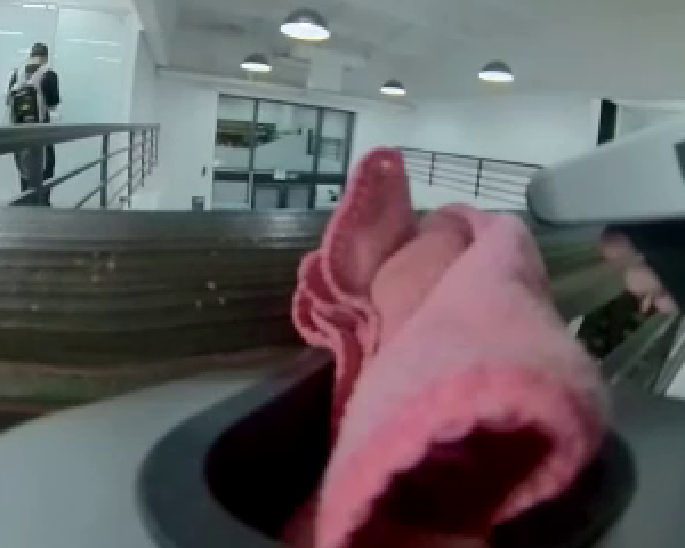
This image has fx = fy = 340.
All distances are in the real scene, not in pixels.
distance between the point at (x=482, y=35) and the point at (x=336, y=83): 3.06 m.
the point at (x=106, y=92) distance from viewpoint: 3.21 m.
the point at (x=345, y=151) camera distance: 8.55 m.
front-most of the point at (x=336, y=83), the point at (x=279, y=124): The point at (x=336, y=83).
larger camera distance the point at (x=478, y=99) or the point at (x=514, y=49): The point at (x=478, y=99).
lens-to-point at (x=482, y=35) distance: 5.12 m.
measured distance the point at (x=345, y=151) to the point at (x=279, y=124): 1.96 m.
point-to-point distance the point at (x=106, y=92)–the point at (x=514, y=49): 6.41 m.
